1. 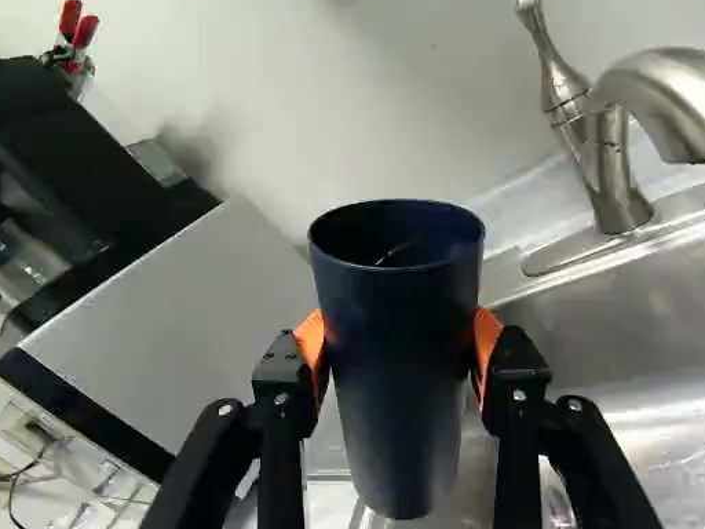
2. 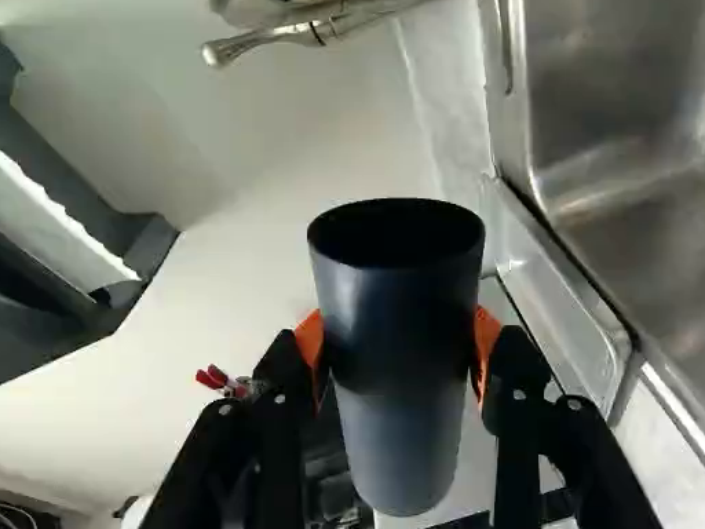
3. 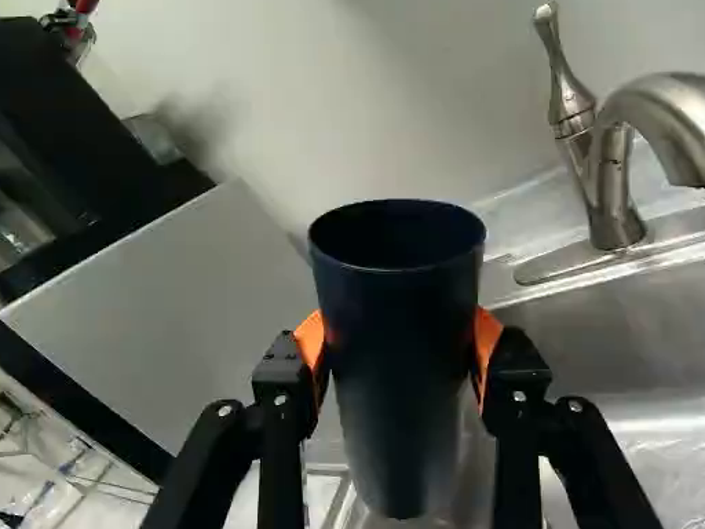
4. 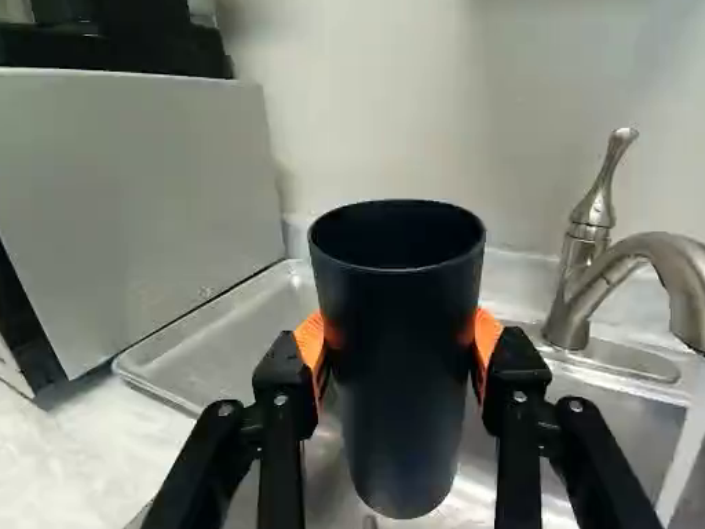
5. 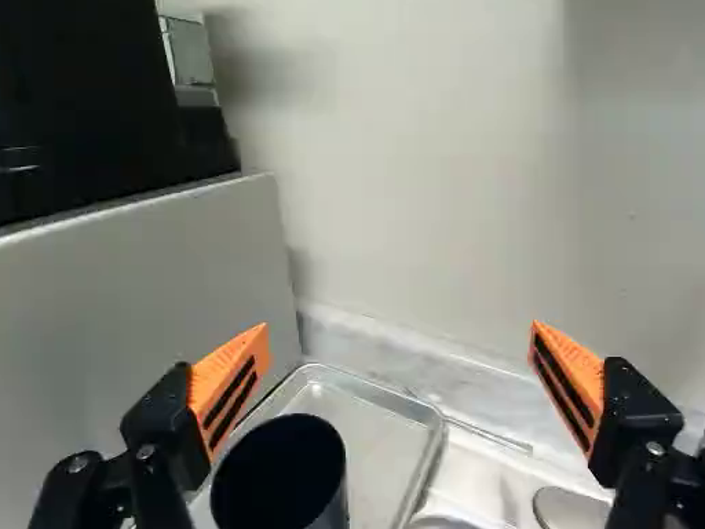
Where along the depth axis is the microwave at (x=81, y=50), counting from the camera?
264 mm from the camera.
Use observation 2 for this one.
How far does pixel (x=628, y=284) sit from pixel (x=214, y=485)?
roughly 349 mm
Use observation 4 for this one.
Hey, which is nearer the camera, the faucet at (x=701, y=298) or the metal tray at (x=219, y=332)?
The faucet, it seems.
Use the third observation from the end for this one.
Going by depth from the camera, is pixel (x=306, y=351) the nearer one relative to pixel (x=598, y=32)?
Yes.
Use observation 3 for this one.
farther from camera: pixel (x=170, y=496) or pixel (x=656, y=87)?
Pixel (x=656, y=87) is more distant.
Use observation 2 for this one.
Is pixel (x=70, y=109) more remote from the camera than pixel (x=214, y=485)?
Yes.
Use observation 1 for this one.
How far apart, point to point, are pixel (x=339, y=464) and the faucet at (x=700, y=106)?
Straight line: 448 mm.
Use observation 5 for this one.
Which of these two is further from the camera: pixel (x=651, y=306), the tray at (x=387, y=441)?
I think the tray at (x=387, y=441).
